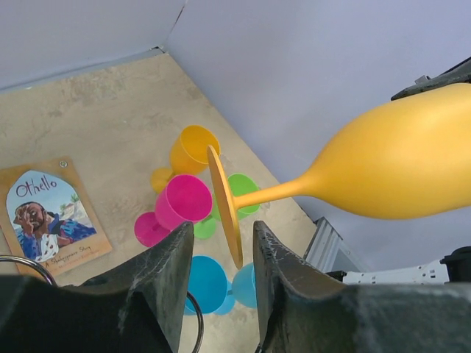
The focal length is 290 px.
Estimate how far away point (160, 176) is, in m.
0.638
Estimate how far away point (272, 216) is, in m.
0.799
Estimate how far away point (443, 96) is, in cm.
17.0
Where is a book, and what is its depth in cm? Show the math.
Pixel: (49, 224)
Edge pixels: (22, 164), (70, 269)
Size in pixels = √((70 − 22)² + (269 − 164)²) = 115 px
Actual size ≈ 19.8 cm
Depth = focal length × actual size / size in pixels = 290 × 19.8 / 115 = 49.9 cm
